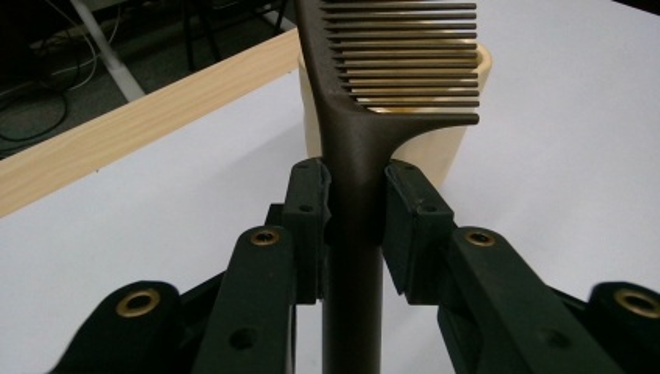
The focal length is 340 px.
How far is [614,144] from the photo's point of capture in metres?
0.28

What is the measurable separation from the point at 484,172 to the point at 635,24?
32.3cm

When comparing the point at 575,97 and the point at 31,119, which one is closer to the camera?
the point at 575,97

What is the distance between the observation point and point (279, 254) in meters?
0.07

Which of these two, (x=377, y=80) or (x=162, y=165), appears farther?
(x=162, y=165)

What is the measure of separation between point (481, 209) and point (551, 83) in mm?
183

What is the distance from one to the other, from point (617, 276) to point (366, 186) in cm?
21.6

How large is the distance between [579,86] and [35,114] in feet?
5.64

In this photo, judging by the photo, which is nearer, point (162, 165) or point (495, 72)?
point (162, 165)

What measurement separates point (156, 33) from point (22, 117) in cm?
67.6

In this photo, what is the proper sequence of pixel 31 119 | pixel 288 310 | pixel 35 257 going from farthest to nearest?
pixel 31 119 > pixel 35 257 > pixel 288 310

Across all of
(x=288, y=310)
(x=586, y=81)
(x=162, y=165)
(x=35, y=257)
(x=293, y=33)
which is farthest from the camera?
(x=293, y=33)

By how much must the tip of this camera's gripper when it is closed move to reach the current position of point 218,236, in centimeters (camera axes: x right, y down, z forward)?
(-8.8, 3.2, 12.6)

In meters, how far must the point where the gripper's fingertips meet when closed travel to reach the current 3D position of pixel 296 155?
0.18

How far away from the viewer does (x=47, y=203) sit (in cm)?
25.8

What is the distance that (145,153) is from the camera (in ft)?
0.95

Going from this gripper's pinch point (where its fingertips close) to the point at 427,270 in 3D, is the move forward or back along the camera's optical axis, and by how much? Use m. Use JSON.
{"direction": "back", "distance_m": 0.030}

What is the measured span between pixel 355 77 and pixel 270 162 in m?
0.18

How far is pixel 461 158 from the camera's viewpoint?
0.908ft

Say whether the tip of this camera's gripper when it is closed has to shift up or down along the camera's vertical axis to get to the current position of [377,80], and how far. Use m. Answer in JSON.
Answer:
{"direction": "up", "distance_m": 0.035}

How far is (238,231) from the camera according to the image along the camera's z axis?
0.24 m

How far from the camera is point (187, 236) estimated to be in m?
0.24

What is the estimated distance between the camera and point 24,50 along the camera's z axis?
1.17 meters

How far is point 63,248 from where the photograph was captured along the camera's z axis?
23.2cm

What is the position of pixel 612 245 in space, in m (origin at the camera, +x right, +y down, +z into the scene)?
(0.192, 0.040, 0.228)

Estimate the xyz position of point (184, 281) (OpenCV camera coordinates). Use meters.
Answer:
(-0.094, 0.061, 0.218)

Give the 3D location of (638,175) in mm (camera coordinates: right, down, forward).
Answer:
(243, -9, 264)
